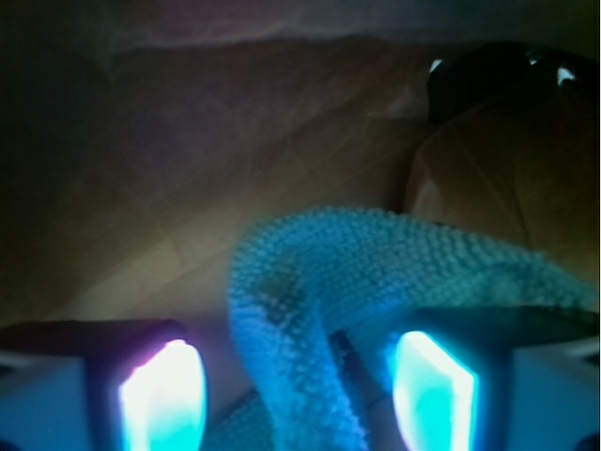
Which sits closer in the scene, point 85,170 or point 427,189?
point 85,170

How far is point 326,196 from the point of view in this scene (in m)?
0.09

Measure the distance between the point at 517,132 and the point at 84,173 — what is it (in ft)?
0.39

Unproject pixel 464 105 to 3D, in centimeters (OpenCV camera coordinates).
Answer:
(5.5, -3.8, 9.1)

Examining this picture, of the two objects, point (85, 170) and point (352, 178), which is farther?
point (352, 178)

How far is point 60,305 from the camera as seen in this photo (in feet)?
0.26

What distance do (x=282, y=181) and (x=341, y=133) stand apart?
0.02m

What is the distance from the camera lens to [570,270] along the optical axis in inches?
3.58

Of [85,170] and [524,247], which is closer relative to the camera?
[85,170]

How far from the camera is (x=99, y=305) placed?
8.3 cm

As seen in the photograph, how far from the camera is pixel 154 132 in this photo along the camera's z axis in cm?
7.4

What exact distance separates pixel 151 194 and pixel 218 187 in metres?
0.02

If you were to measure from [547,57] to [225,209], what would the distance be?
0.10 m

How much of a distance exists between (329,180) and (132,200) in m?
0.05

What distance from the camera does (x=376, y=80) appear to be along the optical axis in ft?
0.28

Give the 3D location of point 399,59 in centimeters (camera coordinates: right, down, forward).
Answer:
(3.2, -4.8, 8.5)

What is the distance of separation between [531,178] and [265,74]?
84 millimetres

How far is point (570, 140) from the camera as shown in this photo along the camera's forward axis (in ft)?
0.26

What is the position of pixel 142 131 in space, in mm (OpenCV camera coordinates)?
(-34, -23, 72)

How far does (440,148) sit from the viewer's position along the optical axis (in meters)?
0.10

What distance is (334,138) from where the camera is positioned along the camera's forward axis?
0.298 ft
